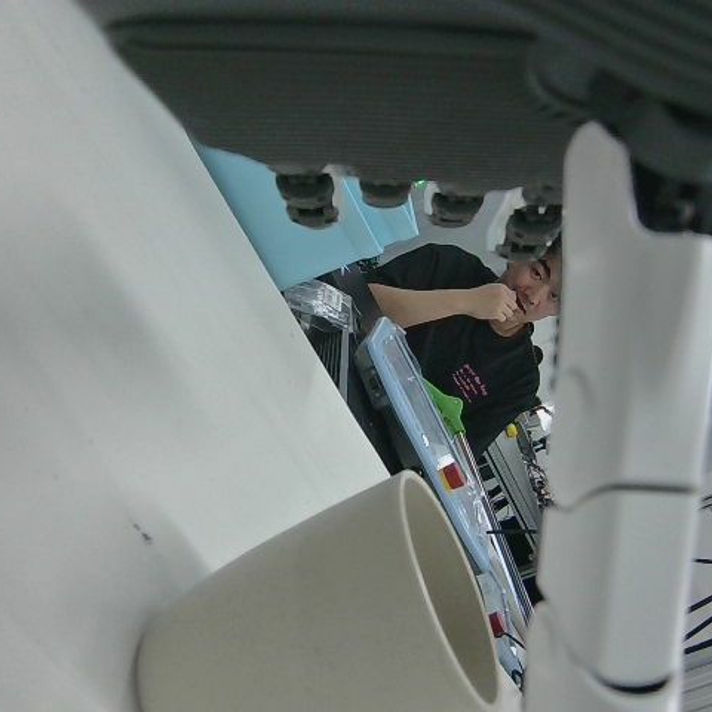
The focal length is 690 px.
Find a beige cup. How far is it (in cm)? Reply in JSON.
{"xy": [352, 611], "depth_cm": 19.6}
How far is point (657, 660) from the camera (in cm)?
8.8
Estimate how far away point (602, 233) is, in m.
0.079
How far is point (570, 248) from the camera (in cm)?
8.4
